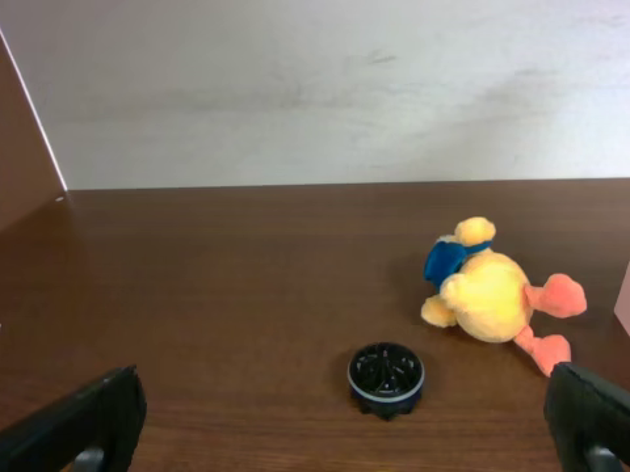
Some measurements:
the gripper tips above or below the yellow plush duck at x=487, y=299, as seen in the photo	below
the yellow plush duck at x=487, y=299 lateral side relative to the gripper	right
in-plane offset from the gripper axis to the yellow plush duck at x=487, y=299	right 100 millimetres / down 102 millimetres
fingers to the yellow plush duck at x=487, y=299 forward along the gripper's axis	183 millimetres
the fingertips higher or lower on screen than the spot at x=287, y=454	higher
